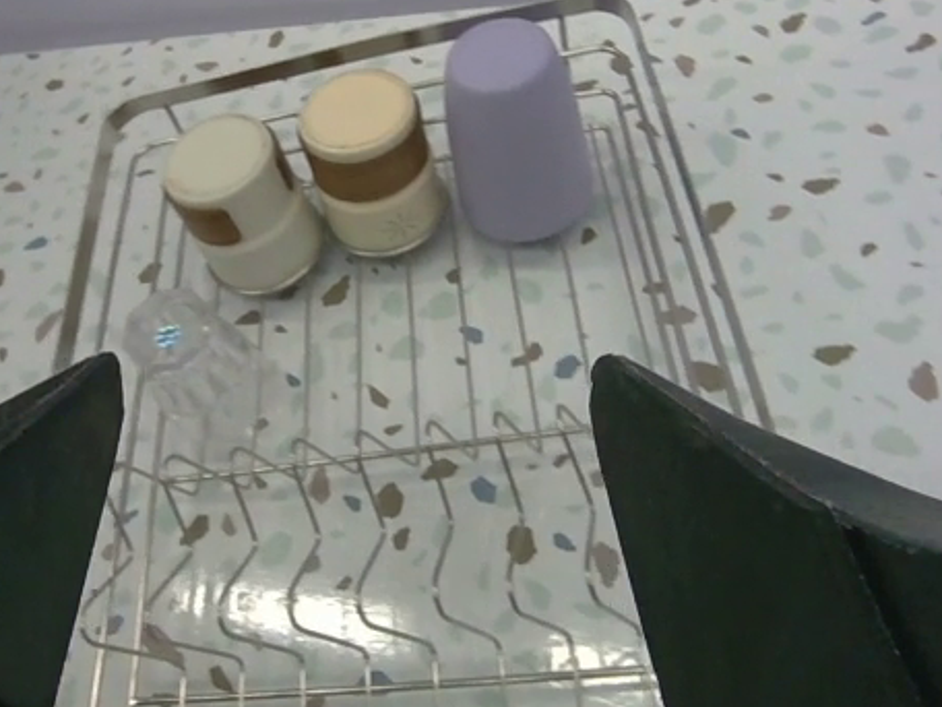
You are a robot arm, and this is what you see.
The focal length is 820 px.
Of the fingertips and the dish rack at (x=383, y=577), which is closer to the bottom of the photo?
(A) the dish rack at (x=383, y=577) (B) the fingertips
A
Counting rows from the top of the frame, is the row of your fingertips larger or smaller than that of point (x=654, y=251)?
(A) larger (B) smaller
A
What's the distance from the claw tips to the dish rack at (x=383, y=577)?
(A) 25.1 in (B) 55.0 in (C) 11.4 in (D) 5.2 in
C
